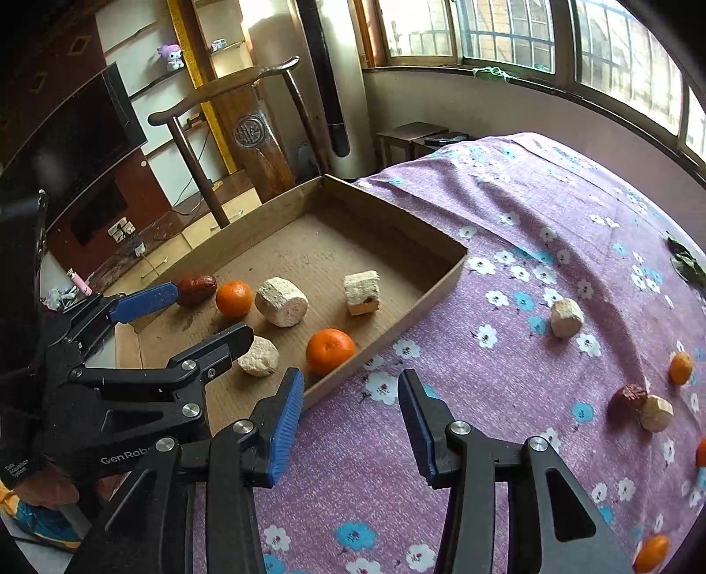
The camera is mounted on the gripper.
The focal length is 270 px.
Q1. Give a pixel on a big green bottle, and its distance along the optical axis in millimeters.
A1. not in view

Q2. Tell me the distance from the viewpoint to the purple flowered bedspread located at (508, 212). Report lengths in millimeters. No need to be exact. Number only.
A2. 279

